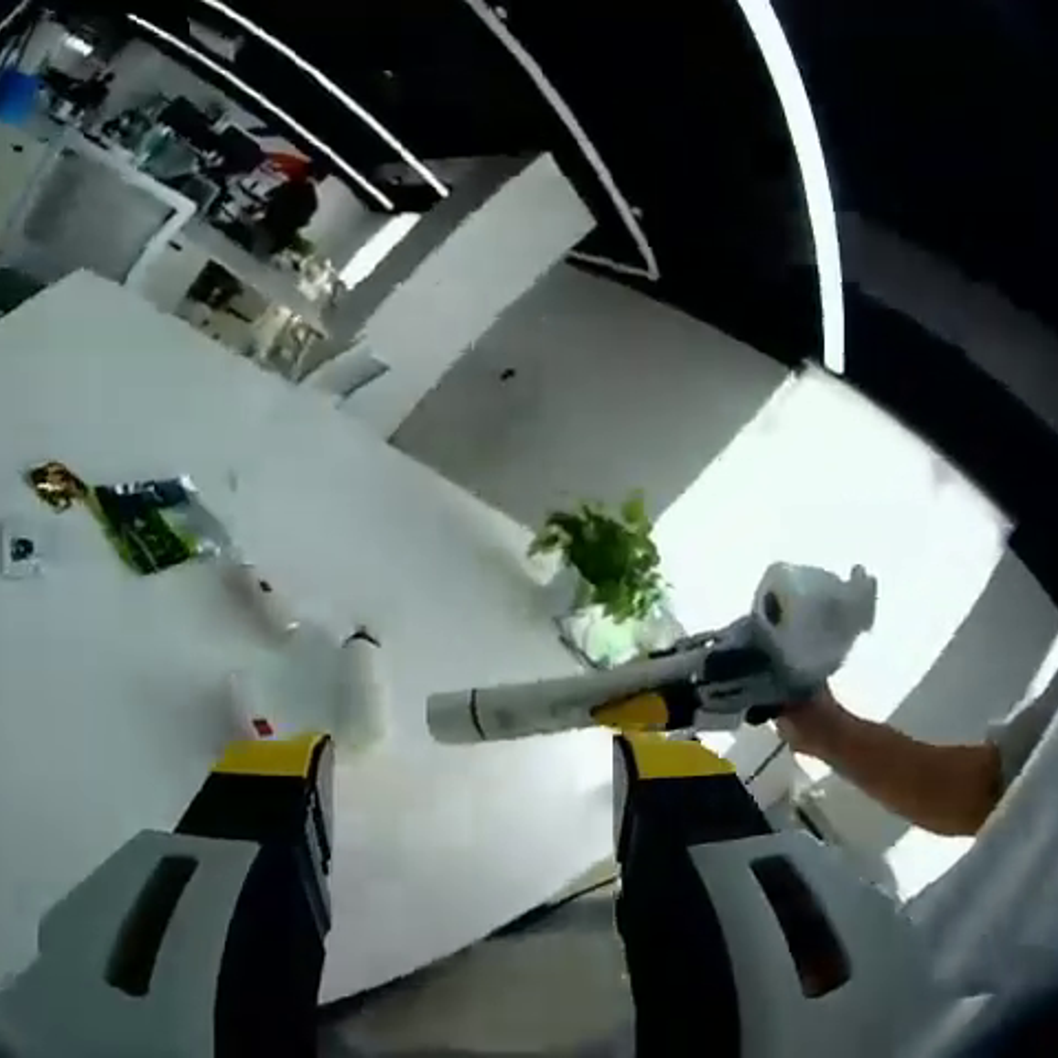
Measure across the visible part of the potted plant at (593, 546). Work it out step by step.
Real span ~ 30.7 cm
Edge pixels: (583, 503), (609, 617)
Span in the image = sqrt((609 - 583)**2 + (617 - 503)**2) = 117 px
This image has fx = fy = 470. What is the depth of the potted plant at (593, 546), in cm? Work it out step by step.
Distance from the camera = focal length * real span / span in the image = 470 * 30.7 / 117 = 123.3 cm
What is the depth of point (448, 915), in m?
0.281
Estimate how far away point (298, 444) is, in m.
0.839
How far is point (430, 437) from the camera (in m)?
3.731
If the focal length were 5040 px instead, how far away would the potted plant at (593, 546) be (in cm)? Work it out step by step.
Distance from the camera = focal length * real span / span in the image = 5040 * 30.7 / 117 = 1322.5 cm
